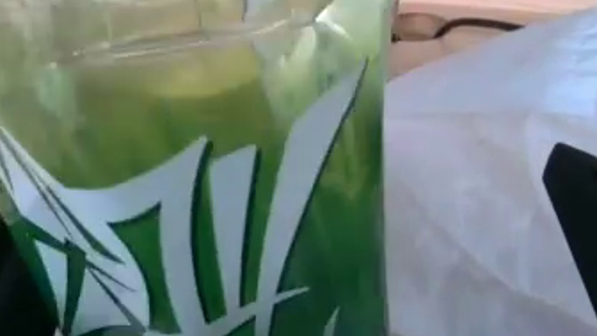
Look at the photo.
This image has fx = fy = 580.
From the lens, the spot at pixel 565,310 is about 0.16 m away.
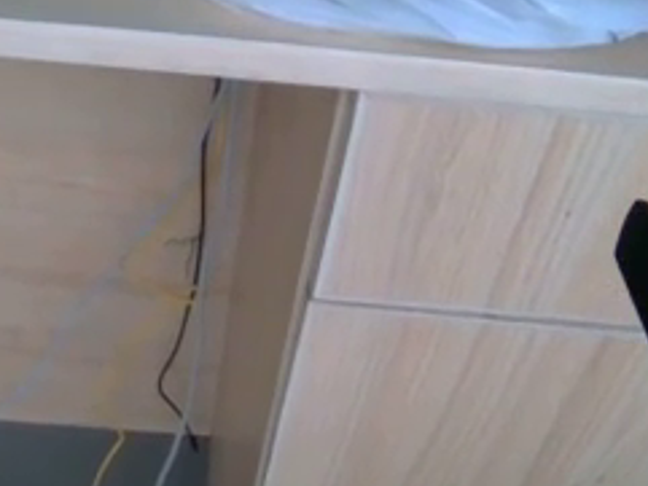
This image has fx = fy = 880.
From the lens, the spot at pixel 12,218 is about 1.04 m away.
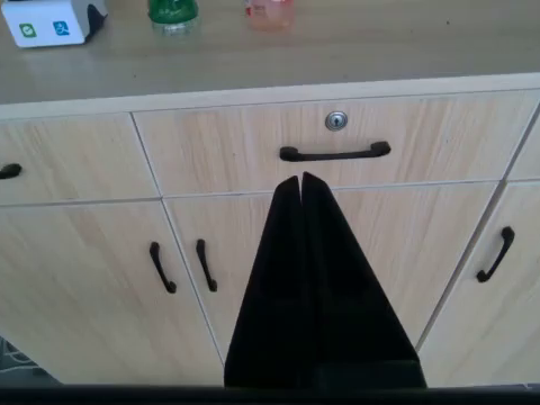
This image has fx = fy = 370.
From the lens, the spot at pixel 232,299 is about 0.65 m away.
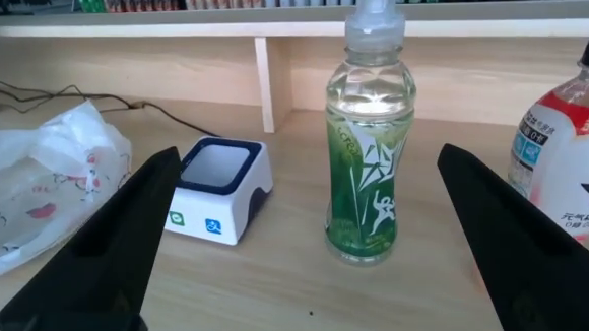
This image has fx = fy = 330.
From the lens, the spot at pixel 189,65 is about 0.64 m away.
